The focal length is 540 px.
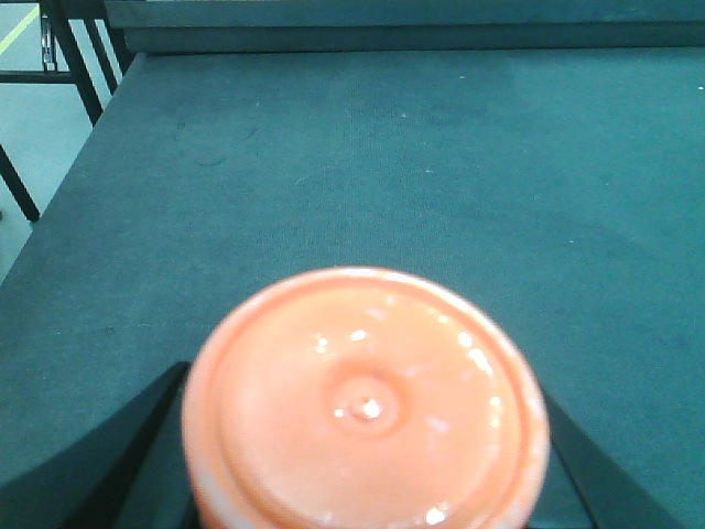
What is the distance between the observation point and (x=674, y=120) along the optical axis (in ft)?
2.245

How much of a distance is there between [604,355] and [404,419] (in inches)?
17.01

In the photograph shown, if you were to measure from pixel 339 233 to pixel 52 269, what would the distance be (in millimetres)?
293

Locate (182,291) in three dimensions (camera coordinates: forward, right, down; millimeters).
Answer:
(523, -150, 48)

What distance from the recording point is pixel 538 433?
0.275ft

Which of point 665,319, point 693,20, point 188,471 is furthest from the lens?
point 693,20

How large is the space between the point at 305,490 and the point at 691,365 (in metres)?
0.476

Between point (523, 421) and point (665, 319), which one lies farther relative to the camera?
point (665, 319)

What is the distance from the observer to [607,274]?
516 mm

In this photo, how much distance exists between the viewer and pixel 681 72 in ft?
2.503

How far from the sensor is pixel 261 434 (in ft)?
0.271

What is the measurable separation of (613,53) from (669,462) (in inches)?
24.42

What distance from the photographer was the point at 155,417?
0.100 meters

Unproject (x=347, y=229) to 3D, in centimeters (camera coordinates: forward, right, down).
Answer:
(57.0, 0.8, -1.2)

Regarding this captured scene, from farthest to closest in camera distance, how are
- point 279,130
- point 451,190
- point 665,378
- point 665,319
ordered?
point 279,130 → point 451,190 → point 665,319 → point 665,378

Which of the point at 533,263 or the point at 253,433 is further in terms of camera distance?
the point at 533,263

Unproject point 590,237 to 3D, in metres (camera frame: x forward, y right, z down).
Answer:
(0.551, 0.253, -0.004)

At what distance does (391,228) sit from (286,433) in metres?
0.491

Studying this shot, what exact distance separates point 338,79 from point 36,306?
0.485 m

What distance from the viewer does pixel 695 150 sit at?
64.2 cm

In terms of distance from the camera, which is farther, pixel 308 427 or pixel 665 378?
pixel 665 378

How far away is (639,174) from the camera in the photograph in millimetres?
616

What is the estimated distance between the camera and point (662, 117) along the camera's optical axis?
27.20 inches
